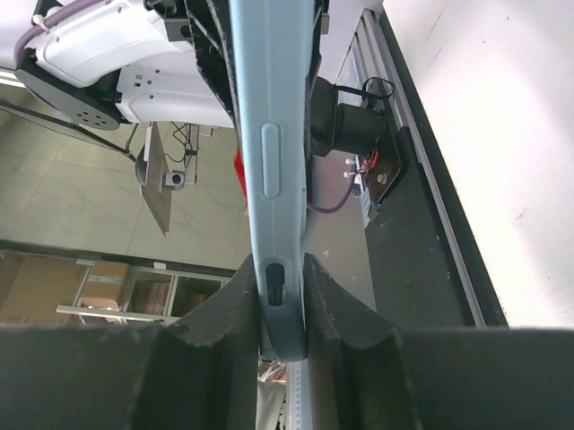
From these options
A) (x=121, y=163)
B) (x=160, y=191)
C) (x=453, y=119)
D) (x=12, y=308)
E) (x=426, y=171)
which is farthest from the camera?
(x=121, y=163)

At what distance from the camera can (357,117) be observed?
44.6 cm

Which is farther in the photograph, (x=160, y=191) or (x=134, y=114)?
(x=160, y=191)

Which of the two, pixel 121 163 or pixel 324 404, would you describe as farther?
pixel 121 163

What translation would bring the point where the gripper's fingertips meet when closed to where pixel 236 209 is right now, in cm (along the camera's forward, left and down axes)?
(287.3, 44.4, -10.9)

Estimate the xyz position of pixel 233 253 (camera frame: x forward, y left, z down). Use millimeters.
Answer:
(2784, 432, 272)

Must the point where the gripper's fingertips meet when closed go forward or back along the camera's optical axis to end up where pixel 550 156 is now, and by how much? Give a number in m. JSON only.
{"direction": "forward", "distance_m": 0.073}

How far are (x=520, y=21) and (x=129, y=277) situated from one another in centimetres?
277.4

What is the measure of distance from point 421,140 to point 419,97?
0.058 m

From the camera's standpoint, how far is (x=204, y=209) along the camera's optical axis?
295.5cm

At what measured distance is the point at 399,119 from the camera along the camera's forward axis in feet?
1.434

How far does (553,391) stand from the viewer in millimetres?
30

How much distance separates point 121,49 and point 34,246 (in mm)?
2830

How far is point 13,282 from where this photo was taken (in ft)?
8.008

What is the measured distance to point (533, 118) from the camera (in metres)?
0.240

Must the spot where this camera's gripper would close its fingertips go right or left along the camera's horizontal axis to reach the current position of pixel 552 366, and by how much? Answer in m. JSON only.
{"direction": "right", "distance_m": 0.025}

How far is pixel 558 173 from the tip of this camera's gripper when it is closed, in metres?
0.188

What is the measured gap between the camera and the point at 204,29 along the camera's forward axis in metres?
0.150

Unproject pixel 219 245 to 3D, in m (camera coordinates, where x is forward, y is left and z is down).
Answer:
(2.794, 0.548, 0.209)

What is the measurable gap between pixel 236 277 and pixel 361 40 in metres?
0.639

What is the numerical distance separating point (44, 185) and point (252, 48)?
3.380m

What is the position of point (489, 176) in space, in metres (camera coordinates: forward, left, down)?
(0.272, -0.158, -0.034)

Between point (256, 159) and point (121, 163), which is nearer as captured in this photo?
point (256, 159)

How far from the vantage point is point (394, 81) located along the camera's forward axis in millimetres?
472

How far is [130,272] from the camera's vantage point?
103.30 inches

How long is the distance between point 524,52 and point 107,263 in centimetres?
282.0

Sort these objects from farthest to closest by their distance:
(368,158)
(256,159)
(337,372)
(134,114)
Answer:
(368,158) → (134,114) → (256,159) → (337,372)
